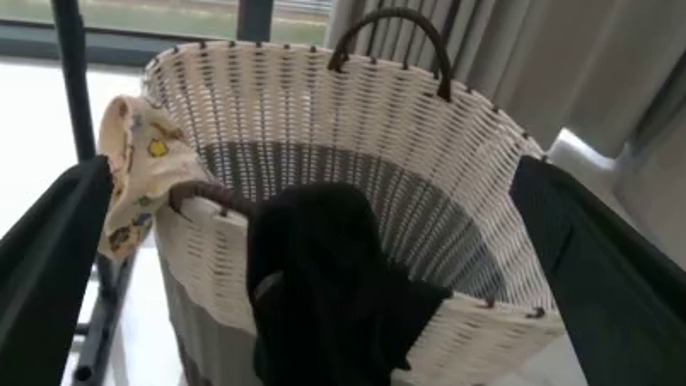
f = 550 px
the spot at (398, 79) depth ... 27.9 in
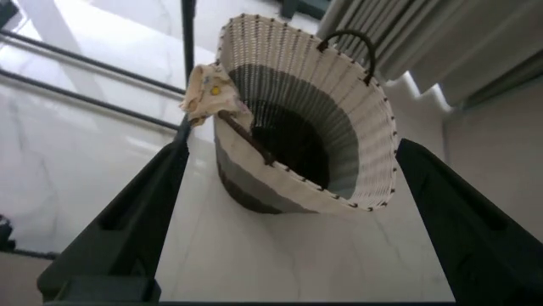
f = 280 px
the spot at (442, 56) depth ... 46.5 in
